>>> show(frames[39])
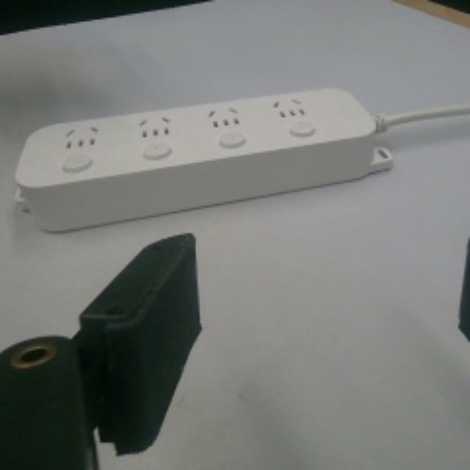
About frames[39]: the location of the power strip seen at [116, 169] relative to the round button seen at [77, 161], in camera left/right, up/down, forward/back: 0.9in to the right, 0.2in down and 0.1in back
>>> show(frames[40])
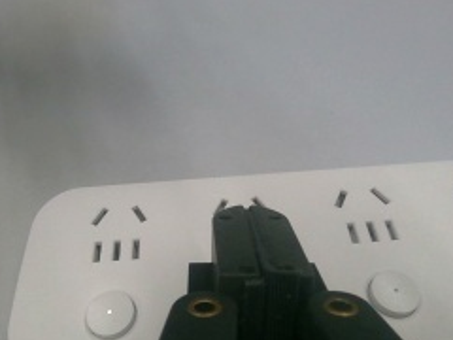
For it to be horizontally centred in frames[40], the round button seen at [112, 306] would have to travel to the right.
